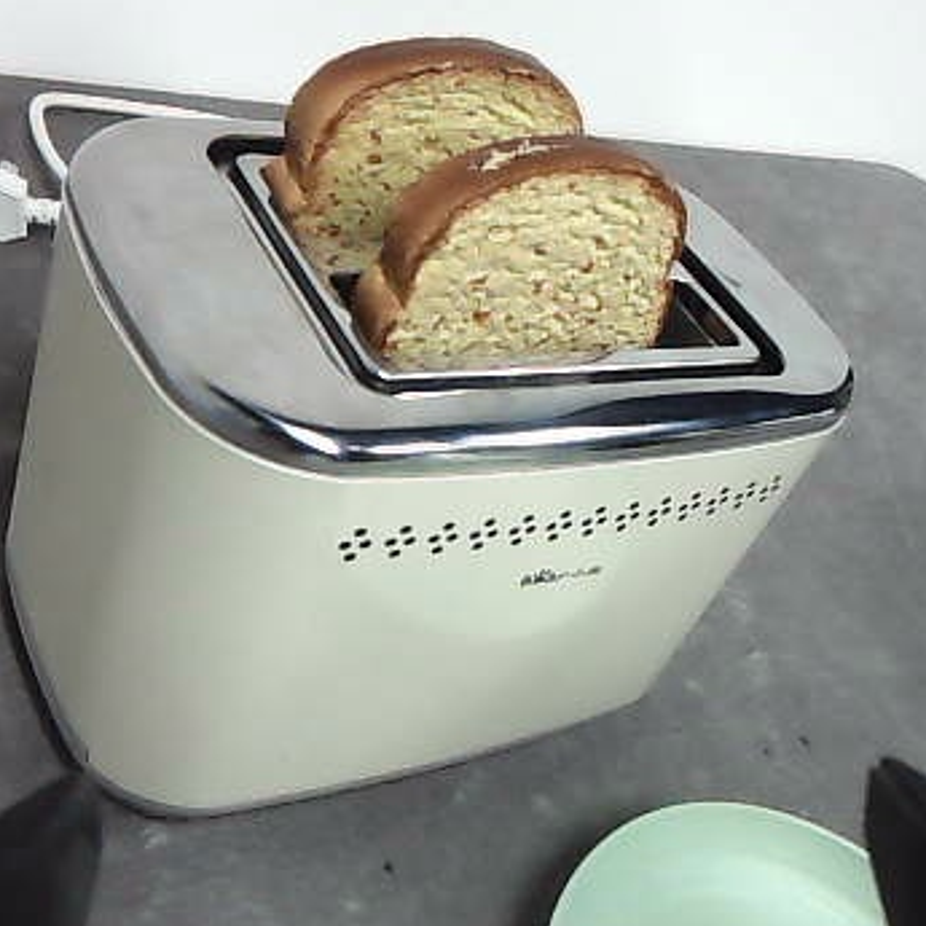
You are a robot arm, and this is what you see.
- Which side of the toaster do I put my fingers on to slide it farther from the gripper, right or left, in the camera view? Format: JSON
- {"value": "right"}
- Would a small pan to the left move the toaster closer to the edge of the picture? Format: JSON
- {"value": "no"}
